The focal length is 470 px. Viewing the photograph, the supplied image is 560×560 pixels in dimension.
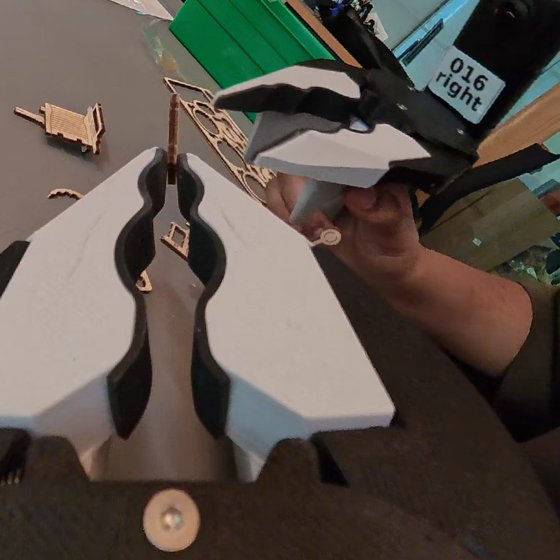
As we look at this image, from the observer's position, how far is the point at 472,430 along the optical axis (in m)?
0.07

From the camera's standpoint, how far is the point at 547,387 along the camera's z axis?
460 mm

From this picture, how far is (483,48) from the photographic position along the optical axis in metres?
0.26

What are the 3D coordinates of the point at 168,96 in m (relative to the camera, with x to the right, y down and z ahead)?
(-0.104, -0.172, 0.400)

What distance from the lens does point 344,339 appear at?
0.270ft

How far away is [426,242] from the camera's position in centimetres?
463.3

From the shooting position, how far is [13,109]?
0.729 feet

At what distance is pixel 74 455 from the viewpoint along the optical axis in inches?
2.33

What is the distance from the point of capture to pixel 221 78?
0.53 m

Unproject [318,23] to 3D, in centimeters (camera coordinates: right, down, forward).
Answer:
(12.6, -91.4, 158.5)

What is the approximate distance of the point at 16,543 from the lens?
0.05 metres

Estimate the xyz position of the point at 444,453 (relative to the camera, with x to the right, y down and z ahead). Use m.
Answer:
(0.019, 0.021, 0.071)
